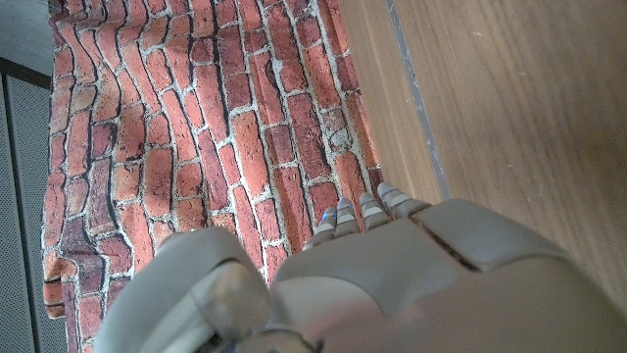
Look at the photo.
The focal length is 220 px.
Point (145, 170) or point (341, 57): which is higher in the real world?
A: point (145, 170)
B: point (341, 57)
A: point (145, 170)
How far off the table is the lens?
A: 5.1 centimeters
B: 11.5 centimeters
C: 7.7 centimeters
B: 11.5 centimeters
